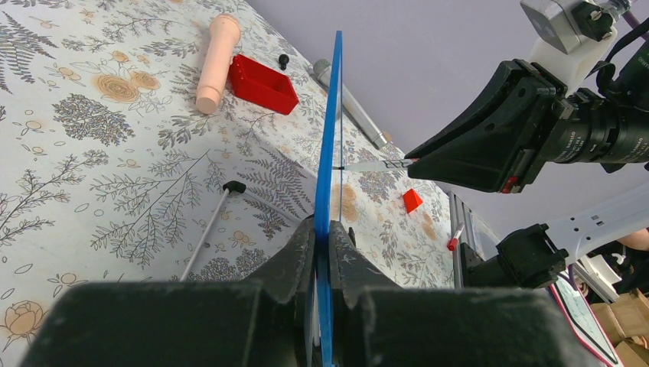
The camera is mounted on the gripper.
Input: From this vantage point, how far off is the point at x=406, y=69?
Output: 29.5 in
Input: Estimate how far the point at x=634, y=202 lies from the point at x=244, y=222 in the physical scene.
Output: 21.3 in
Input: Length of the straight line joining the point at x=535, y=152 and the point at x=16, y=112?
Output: 16.4 in
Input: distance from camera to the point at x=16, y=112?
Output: 10.1 in
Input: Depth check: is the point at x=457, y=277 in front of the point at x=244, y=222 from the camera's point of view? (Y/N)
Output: N
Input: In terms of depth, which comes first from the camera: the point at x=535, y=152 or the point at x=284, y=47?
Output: the point at x=535, y=152
